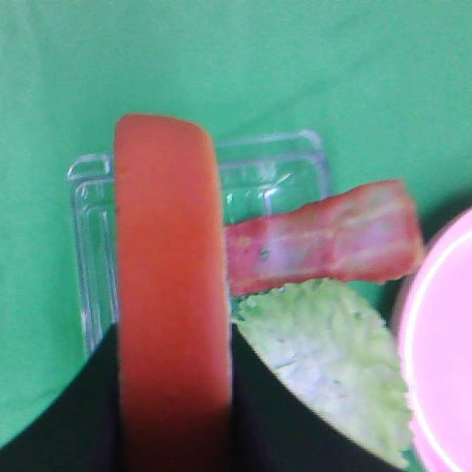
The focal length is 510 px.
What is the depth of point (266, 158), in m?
0.312
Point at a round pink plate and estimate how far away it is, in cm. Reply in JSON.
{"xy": [447, 313], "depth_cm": 31.1}
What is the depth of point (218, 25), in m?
0.310
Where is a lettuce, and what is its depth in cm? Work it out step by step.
Position in the image: (317, 333)
Opposite edges: (272, 290), (408, 425)
Apparent size = √((408 − 272)² + (425 − 290)²) = 192 px
Physical size ≈ 9.5 cm
Depth = focal length × physical size / apparent size = 510 × 9.5 / 192 = 25.2 cm
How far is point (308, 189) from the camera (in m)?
0.312
